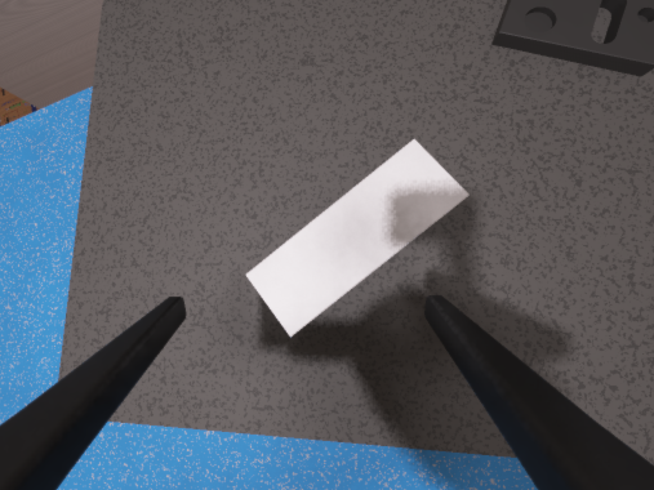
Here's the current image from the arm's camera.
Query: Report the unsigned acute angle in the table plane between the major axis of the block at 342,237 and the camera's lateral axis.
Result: approximately 39°
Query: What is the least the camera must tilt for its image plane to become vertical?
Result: approximately 83°
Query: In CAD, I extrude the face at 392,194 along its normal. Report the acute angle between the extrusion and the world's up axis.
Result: approximately 0°
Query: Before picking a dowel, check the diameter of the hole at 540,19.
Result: approximately 0.02 m
